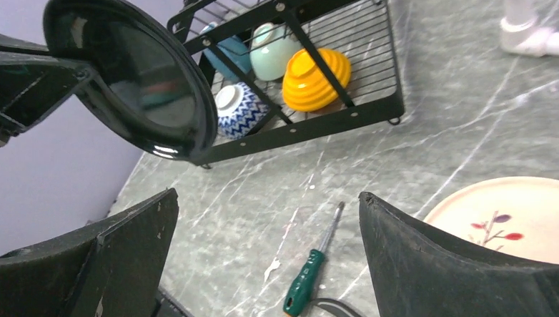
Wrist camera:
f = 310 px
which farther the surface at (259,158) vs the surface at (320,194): The surface at (259,158).
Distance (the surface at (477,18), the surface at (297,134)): 31.2 centimetres.
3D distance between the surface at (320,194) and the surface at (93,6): 34.9 centimetres.
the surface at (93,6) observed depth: 20.5 centimetres.
